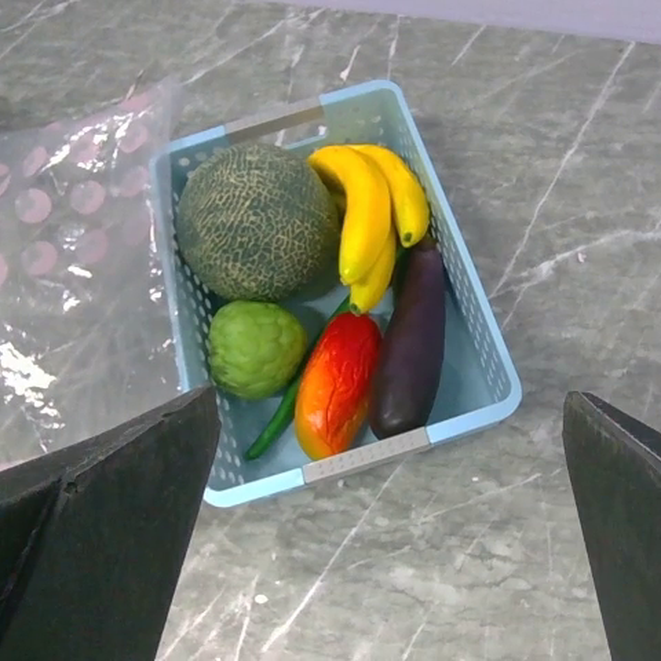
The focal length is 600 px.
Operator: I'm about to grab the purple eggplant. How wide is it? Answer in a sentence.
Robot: It's about 4.3 cm across.
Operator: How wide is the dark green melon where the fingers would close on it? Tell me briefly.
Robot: About 11.4 cm across.
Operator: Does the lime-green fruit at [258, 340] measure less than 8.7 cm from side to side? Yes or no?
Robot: yes
